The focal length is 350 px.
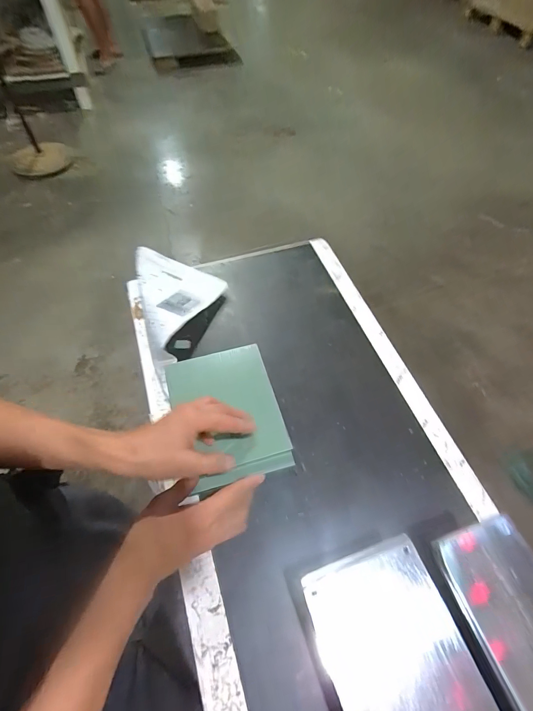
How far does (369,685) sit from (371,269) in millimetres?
1950

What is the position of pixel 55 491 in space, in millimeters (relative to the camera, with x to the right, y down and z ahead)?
(-241, 155, 401)

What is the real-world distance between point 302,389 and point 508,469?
1198 millimetres

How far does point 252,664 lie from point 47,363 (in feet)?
5.521

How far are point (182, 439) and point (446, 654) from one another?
0.322m

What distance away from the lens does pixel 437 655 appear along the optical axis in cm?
33.0

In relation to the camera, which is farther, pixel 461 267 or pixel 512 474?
pixel 461 267

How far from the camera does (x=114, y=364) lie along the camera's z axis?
1629 millimetres

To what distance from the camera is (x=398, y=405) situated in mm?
527

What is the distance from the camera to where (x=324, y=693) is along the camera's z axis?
34.8cm

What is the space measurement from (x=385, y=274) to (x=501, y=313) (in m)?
0.616

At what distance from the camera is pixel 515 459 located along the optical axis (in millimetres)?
1339

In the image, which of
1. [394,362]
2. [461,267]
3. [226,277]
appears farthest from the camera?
[461,267]

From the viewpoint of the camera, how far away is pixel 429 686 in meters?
0.320

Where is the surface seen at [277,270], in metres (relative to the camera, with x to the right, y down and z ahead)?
(0.021, -0.160, 0.663)

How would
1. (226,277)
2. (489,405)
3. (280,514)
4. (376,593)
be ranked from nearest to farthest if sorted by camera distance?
(376,593)
(280,514)
(226,277)
(489,405)

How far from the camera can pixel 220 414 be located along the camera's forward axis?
41.1cm

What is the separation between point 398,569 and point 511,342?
5.679 ft

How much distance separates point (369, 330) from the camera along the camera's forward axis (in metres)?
0.626

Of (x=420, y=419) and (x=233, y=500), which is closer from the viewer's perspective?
(x=233, y=500)

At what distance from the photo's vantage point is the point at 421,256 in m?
1.919

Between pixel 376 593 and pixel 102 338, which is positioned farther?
pixel 102 338

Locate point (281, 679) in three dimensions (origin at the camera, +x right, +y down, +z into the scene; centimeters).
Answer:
(1.6, 33.8, 36.6)
